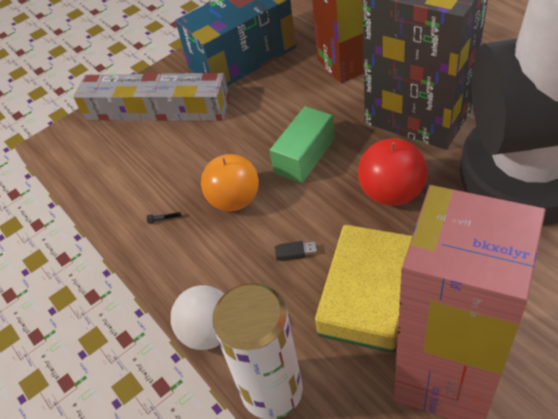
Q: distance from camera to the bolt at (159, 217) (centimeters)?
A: 67.7 cm
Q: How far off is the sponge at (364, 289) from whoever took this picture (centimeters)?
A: 56.5 cm
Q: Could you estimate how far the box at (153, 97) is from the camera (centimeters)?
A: 75.5 cm
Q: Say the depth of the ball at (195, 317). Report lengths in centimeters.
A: 54.0 cm
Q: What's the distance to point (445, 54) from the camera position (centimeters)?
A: 60.7 cm
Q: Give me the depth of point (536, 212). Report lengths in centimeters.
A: 39.3 cm
